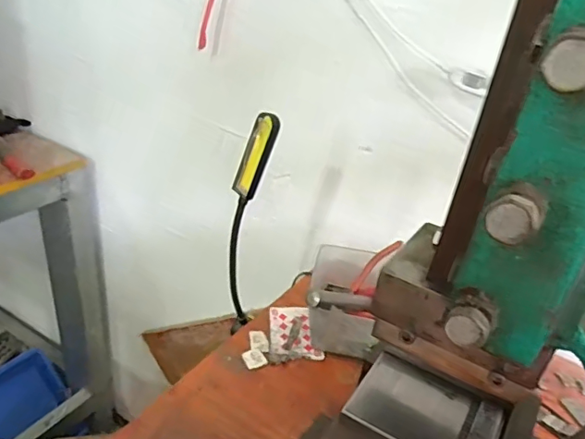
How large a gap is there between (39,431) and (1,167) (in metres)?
0.592

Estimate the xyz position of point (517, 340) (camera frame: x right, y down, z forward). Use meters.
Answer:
(0.096, 0.052, 0.221)

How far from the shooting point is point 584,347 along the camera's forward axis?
23.6cm

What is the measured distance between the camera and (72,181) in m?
0.941

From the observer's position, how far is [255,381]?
0.520 meters

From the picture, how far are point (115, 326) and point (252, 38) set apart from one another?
72.1cm

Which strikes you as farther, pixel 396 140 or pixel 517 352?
pixel 396 140

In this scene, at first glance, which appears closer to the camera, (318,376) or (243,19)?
(318,376)

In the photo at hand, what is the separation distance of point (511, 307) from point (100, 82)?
34.17 inches

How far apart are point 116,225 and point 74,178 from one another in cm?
12.2

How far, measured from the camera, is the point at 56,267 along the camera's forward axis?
110.2 centimetres

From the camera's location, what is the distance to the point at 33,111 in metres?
1.000

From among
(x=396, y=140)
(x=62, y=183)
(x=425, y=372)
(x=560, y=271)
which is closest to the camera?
(x=560, y=271)

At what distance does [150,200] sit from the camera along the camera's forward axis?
97.6 cm

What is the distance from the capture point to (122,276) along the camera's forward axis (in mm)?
1064

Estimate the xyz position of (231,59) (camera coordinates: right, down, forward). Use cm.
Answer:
(-8.5, -21.8, 73.6)

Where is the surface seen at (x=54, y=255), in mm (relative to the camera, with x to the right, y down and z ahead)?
(-497, 77, 1075)

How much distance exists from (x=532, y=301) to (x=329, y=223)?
505 millimetres

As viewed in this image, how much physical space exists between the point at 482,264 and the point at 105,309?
1.032 meters

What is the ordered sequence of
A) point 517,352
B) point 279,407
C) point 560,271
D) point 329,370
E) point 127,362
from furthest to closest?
point 127,362, point 329,370, point 279,407, point 517,352, point 560,271

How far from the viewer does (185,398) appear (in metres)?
0.491

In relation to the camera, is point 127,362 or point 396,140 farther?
point 127,362

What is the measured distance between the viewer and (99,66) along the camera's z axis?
35.14 inches
